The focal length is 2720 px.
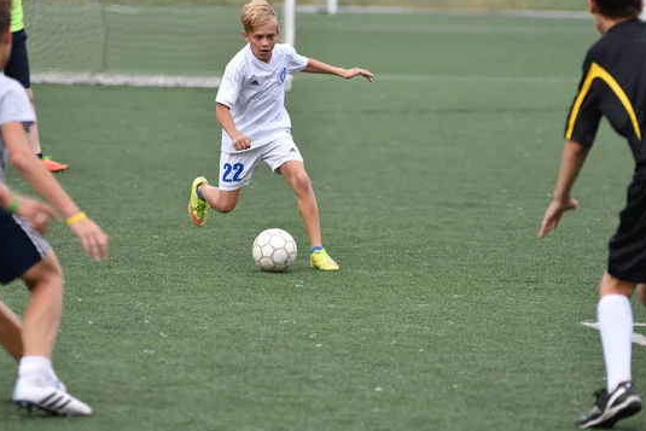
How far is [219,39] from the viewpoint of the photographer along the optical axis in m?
41.3

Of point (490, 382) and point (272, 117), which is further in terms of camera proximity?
point (272, 117)

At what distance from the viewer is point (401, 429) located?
31.1ft

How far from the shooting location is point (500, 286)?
14.7 metres

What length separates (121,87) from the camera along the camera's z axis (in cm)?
3729

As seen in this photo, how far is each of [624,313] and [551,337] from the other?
109 inches

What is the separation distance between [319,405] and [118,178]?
12.2 meters

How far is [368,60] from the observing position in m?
47.3

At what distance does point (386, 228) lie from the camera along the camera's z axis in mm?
18253

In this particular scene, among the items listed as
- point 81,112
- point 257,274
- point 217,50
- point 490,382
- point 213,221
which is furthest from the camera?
point 217,50

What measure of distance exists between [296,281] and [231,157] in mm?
1706

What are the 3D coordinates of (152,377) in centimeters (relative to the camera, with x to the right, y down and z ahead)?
(-67, 64, 1074)

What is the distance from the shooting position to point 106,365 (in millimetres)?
11083

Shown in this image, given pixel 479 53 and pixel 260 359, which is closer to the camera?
pixel 260 359

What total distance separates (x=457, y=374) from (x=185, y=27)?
35511 mm

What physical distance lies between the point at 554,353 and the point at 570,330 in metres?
0.96

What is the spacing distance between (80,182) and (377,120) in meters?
10.8

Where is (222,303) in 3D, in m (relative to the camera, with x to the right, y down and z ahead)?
(-0.50, 0.44, 13.62)

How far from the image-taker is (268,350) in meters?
11.7

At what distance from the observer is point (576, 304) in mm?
13978

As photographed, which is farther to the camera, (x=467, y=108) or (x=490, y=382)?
(x=467, y=108)

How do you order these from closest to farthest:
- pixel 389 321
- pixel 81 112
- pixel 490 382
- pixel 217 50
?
pixel 490 382 → pixel 389 321 → pixel 81 112 → pixel 217 50

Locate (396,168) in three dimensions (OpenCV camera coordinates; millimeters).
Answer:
(653, -418, 24144)
